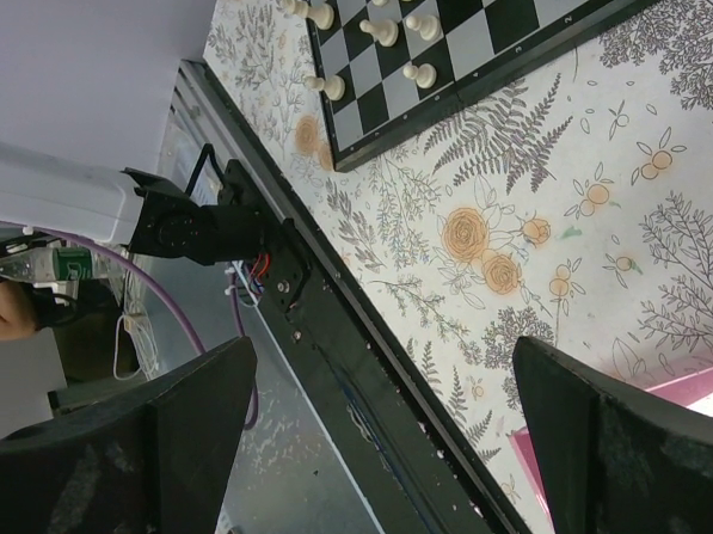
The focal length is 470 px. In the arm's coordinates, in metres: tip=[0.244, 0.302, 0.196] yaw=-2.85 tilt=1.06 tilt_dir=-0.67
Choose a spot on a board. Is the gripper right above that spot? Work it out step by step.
Board: at (495, 38)
Going straight down, the gripper lands at: (604, 302)
Gap right in the picture ≈ -0.060 m
Gap up in the picture ≈ 0.162 m
Picture right, in the arm's axes = (cos(yaw), sin(yaw)) = (cos(-2.85), sin(-2.85)) = (-0.958, -0.287)
Picture up, in the arm's axes = (-sin(yaw), cos(yaw)) = (0.287, -0.958)
Move = gap right · picture right + gap up · picture up = -0.060 · (-0.958, -0.287) + 0.162 · (0.287, -0.958) = (0.104, -0.138) m
Target = tip + move = (0.244, 0.302) + (0.104, -0.138) = (0.348, 0.164) m
Distance to move = √(0.104² + (-0.138)²) = 0.173 m
Lined up (within 0.02 m)? 0.173 ≥ 0.02, so no
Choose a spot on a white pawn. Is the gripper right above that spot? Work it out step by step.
White pawn: at (423, 74)
Going straight down, the gripper lands at: (604, 302)
Gap right in the picture ≈ -0.118 m
Gap up in the picture ≈ 0.156 m
Picture right, in the arm's axes = (cos(yaw), sin(yaw)) = (cos(-2.85), sin(-2.85)) = (-0.958, -0.287)
Picture up, in the arm's axes = (-sin(yaw), cos(yaw)) = (0.287, -0.958)
Move = gap right · picture right + gap up · picture up = -0.118 · (-0.958, -0.287) + 0.156 · (0.287, -0.958) = (0.158, -0.116) m
Target = tip + move = (0.244, 0.302) + (0.158, -0.116) = (0.402, 0.186) m
Distance to move = √(0.158² + (-0.116)²) = 0.196 m
Lined up (within 0.02 m)? 0.196 ≥ 0.02, so no
